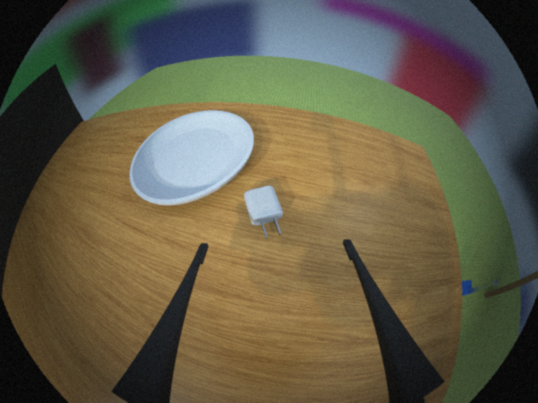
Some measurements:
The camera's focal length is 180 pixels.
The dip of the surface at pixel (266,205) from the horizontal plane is 0°.
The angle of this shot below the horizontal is 59°.
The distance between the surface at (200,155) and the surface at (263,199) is 4.6 inches.
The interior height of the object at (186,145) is 0.7 inches.
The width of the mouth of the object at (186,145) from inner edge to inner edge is 6.6 inches.
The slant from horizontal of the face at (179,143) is 0°.
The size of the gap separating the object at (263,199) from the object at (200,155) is 0.8 inches.
